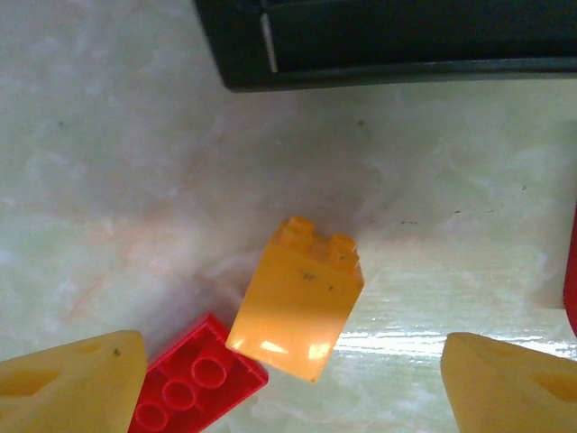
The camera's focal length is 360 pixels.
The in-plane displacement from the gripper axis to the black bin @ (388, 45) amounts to 23 millimetres to the right and 67 millimetres up.
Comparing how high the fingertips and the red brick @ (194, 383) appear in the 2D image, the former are higher.
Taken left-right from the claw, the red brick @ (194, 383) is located 36 millimetres to the left.
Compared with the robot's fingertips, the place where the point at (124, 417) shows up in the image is lower.
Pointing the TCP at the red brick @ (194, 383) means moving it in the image down.
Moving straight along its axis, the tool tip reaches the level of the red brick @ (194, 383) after 15 millimetres.
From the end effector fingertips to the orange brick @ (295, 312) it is 14 millimetres.
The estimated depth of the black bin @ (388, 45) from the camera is 87 millimetres.
